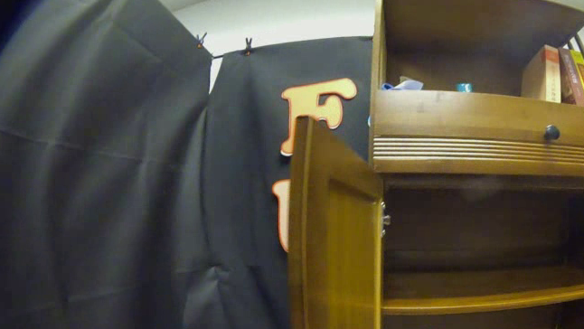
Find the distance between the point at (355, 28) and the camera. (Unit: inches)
about 49.8 inches
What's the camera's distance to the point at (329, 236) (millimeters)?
about 196 millimeters
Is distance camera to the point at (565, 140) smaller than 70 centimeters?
yes
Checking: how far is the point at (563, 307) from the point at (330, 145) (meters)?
about 0.894 meters
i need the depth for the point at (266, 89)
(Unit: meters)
about 1.191 meters
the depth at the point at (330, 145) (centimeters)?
about 20.6 centimeters
